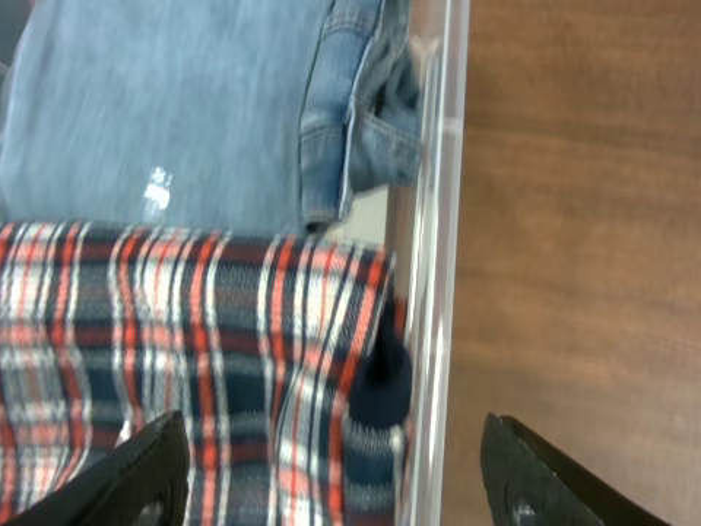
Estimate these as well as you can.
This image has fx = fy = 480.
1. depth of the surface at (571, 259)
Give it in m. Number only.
0.292
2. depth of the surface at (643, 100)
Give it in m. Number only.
0.307
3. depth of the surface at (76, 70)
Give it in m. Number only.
0.257
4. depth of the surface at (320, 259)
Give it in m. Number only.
0.194
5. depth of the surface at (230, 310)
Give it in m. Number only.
0.197
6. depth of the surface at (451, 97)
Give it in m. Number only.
0.323
